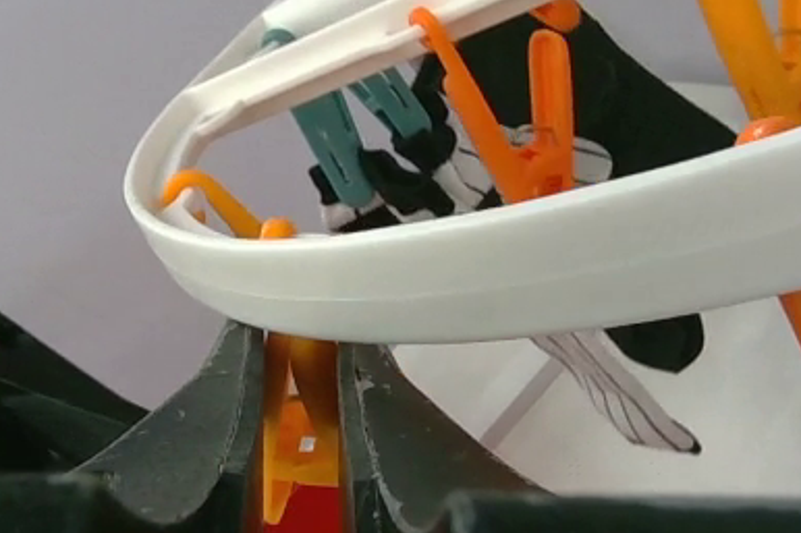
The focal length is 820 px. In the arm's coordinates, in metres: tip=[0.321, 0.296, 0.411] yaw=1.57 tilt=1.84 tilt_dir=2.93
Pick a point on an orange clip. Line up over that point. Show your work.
Orange clip: pixel (789, 81)
Going straight down, the gripper lands at: (309, 324)
Offset right in the image ≈ 0.104 m
Offset up in the image ≈ 0.054 m
Image right, in the arm's axes = (cos(yaw), sin(yaw)) = (cos(1.57), sin(1.57)) = (0.001, 1.000)
Image up, in the arm's axes = (-sin(yaw), cos(yaw)) = (-1.000, 0.001)
Move = offset right * image right + offset up * image up = 0.104 * (0.001, 1.000) + 0.054 * (-1.000, 0.001) = (-0.054, 0.104) m
New position = tip + move = (0.321, 0.296) + (-0.054, 0.104) = (0.267, 0.400) m
Length of the move = sqrt((-0.054)^2 + 0.104^2) = 0.117 m
Already lined up (within 0.02 m)? 0.117 >= 0.02, so no
